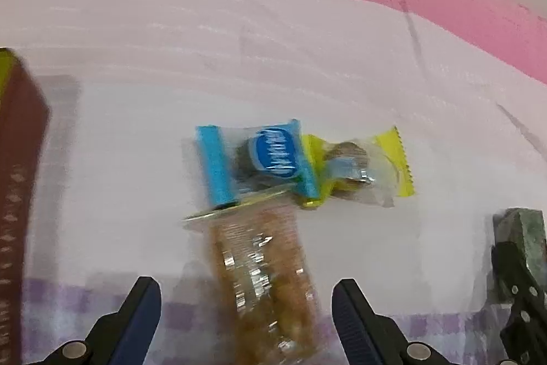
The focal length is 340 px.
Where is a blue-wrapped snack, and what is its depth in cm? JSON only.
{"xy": [244, 161], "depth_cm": 15.8}
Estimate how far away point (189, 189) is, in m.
0.166
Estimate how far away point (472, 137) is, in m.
0.205
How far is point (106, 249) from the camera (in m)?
0.151
